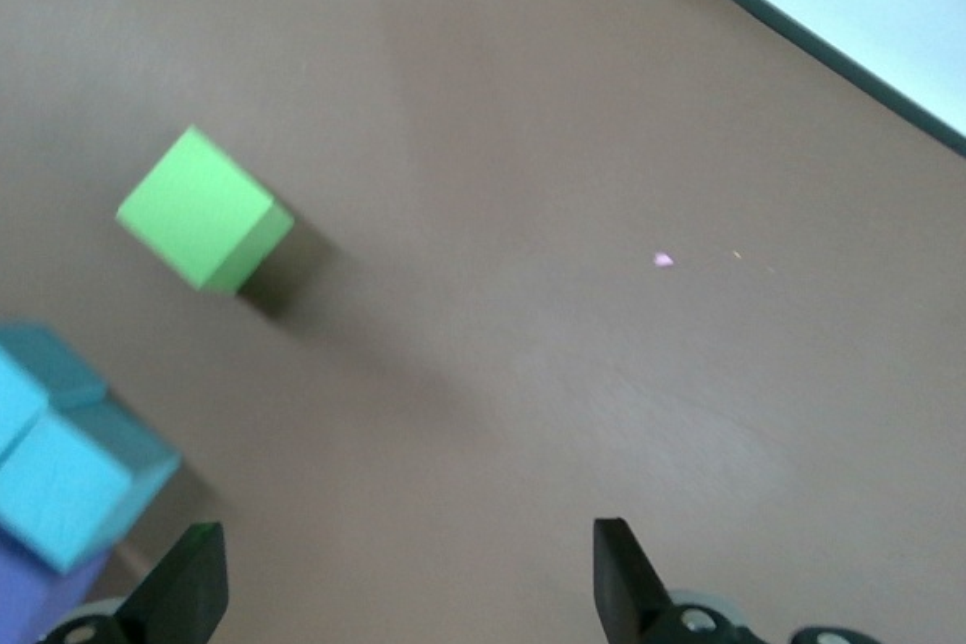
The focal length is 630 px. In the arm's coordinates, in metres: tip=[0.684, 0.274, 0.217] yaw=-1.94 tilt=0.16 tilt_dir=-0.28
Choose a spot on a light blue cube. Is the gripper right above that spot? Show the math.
Light blue cube: at (89, 466)
Spot straight below the gripper: (436, 414)
Offset right in the image ≈ -0.178 m
Offset up in the image ≈ -0.016 m
Image right, in the arm's axes = (cos(yaw), sin(yaw)) = (cos(-1.94), sin(-1.94)) = (-0.361, -0.933)
Image up, in the arm's axes = (-sin(yaw), cos(yaw)) = (0.933, -0.361)
Move = offset right × image right + offset up × image up = -0.178 × (-0.361, -0.933) + (-0.016) × (0.933, -0.361) = (0.049, 0.172) m
New position = tip + move = (0.684, 0.274) + (0.049, 0.172) = (0.733, 0.446) m
Length of the move = √(0.049² + 0.172²) = 0.179 m
Lined up (within 0.02 m)? 0.179 ≥ 0.02, so no
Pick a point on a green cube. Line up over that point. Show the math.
Green cube: at (198, 209)
Spot straight below the gripper: (436, 414)
Offset right in the image ≈ -0.121 m
Offset up in the image ≈ 0.117 m
Image right, in the arm's axes = (cos(yaw), sin(yaw)) = (cos(-1.94), sin(-1.94)) = (-0.361, -0.933)
Image up, in the arm's axes = (-sin(yaw), cos(yaw)) = (0.933, -0.361)
Move = offset right × image right + offset up × image up = -0.121 × (-0.361, -0.933) + 0.117 × (0.933, -0.361) = (0.153, 0.071) m
New position = tip + move = (0.684, 0.274) + (0.153, 0.071) = (0.837, 0.345) m
Length of the move = √(0.153² + 0.071²) = 0.169 m
Already lined up (within 0.02 m)? 0.169 ≥ 0.02, so no
